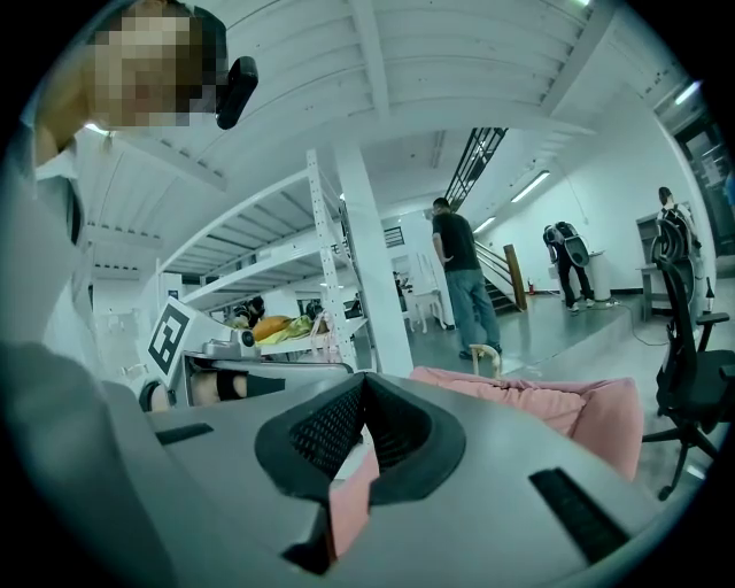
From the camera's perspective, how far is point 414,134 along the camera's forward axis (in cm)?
133.3

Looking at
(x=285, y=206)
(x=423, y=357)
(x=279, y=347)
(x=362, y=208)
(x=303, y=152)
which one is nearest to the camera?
(x=279, y=347)

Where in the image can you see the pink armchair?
(562,412)

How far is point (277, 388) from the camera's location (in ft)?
0.339

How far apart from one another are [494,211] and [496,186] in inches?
53.67

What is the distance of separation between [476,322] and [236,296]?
2413 millimetres

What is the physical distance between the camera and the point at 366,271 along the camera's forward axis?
45.70 inches

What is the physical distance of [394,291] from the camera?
1.135 metres

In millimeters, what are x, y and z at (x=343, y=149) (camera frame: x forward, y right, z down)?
(1244, -205, -1220)

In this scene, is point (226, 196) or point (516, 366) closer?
point (516, 366)

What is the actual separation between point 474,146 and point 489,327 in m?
3.782

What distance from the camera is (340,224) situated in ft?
4.421

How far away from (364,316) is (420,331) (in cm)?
248.3

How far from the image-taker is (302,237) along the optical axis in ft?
4.890

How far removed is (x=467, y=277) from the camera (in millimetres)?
1587

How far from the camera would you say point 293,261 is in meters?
0.813

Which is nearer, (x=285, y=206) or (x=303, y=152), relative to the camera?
(x=285, y=206)

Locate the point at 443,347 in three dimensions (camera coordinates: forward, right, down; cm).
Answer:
(229.9, 108.2, 79.4)
